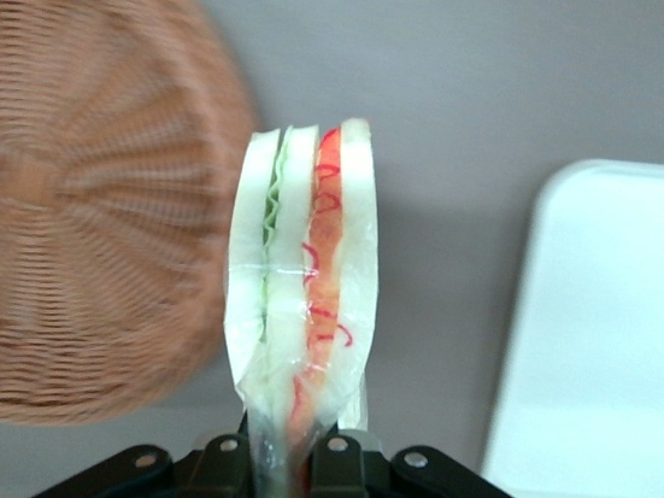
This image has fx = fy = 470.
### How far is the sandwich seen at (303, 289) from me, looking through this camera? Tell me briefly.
The estimated depth of the sandwich seen at (303, 289) from the camera is 0.136 meters.

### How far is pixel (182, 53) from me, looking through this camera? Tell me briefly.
The estimated depth of pixel (182, 53) from the camera is 0.226 meters.

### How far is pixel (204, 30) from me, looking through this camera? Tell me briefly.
The estimated depth of pixel (204, 30) from the camera is 0.224 meters.

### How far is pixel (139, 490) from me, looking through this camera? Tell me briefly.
The estimated depth of pixel (139, 490) from the camera is 0.100 meters.

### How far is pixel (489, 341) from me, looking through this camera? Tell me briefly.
The estimated depth of pixel (489, 341) from the camera is 0.319 meters.

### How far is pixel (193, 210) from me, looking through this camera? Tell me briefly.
The estimated depth of pixel (193, 210) from the camera is 0.289 meters.

